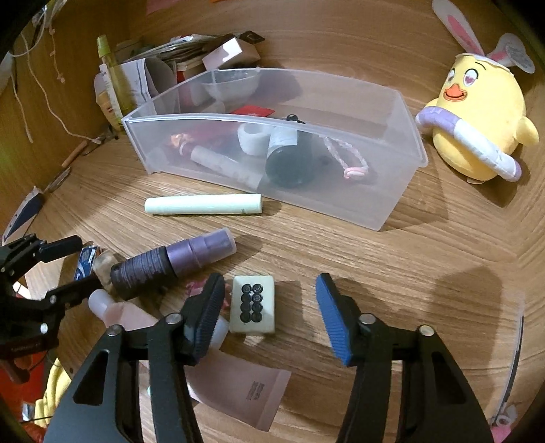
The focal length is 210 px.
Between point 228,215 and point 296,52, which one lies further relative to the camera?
point 296,52

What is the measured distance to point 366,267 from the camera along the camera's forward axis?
13.4cm

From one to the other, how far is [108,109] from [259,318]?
1.477 ft

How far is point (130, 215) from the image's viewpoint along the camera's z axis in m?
0.178

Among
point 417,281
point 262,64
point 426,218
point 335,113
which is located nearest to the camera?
point 417,281

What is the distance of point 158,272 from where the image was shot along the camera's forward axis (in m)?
0.119

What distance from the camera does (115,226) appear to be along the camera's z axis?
0.171m

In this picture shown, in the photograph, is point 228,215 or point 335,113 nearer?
point 228,215

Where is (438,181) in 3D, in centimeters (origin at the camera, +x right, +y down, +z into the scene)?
(19.8, -5.3, 18.4)

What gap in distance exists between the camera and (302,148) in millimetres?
120

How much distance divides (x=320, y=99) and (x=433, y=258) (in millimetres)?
216

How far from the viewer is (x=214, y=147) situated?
150 millimetres

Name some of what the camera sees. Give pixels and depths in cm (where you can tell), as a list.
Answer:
- yellow chick plush [477, 119]
- pale green stick [204, 204]: 16.3 cm
- clear plastic bin [341, 204]
- cream mahjong tile [253, 304]: 10.8 cm
- purple bottle [170, 264]: 12.4 cm

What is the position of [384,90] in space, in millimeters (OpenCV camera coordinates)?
(131, -156, 176)

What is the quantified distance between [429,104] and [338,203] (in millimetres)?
283

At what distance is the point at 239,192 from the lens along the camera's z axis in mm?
184

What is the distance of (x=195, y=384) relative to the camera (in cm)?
7.4

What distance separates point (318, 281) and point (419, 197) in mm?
149
